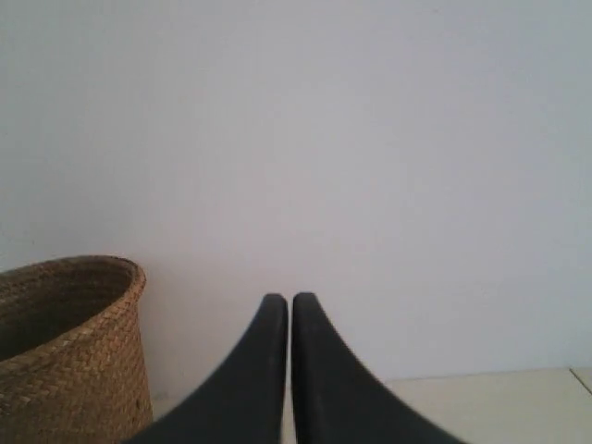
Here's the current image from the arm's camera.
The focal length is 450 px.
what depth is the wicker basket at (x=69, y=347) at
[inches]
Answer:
Roughly 16.4in.
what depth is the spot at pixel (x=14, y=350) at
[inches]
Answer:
Roughly 22.7in.
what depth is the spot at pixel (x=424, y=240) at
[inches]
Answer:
Roughly 23.3in.
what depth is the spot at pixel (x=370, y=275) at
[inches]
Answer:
Roughly 23.9in.
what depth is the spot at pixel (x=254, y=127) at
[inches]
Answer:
Roughly 21.6in.
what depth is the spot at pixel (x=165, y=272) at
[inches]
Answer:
Roughly 23.9in.
